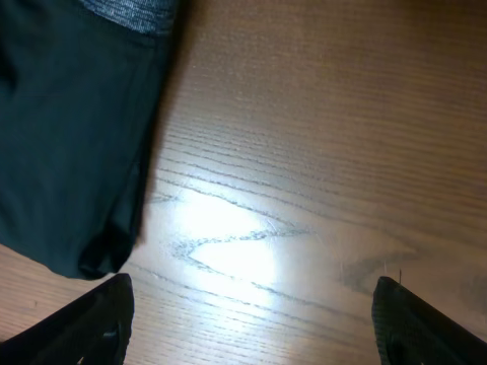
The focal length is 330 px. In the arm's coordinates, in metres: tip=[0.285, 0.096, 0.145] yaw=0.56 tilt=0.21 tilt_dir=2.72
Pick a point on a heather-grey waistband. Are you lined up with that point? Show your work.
Heather-grey waistband: pixel (151, 16)
Spot straight below the gripper: (279, 174)
Offset right in the image ≈ -0.088 m
Offset up in the image ≈ 0.108 m
Image right, in the arm's axes = (cos(yaw), sin(yaw)) = (cos(0.56), sin(0.56)) = (0.847, 0.531)
Image up, in the arm's axes = (-sin(yaw), cos(yaw)) = (-0.531, 0.847)
Move = offset right × image right + offset up × image up = -0.088 × (0.847, 0.531) + 0.108 × (-0.531, 0.847) = (-0.132, 0.045) m
Target = tip + move = (0.285, 0.096) + (-0.132, 0.045) = (0.153, 0.141) m
Length of the move = √((-0.132)² + 0.045²) = 0.139 m
Lined up (within 0.02 m)? 0.139 ≥ 0.02, so no
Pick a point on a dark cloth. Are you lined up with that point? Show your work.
Dark cloth: pixel (48, 75)
Spot straight below the gripper: (279, 174)
Offset right in the image ≈ -0.175 m
Offset up in the image ≈ 0.071 m
Image right, in the arm's axes = (cos(yaw), sin(yaw)) = (cos(0.56), sin(0.56)) = (0.847, 0.531)
Image up, in the arm's axes = (-sin(yaw), cos(yaw)) = (-0.531, 0.847)
Move = offset right × image right + offset up × image up = -0.175 × (0.847, 0.531) + 0.071 × (-0.531, 0.847) = (-0.186, -0.033) m
Target = tip + move = (0.285, 0.096) + (-0.186, -0.033) = (0.099, 0.063) m
Length of the move = √((-0.186)² + (-0.033)²) = 0.189 m
Lined up (within 0.02 m)? 0.189 ≥ 0.02, so no
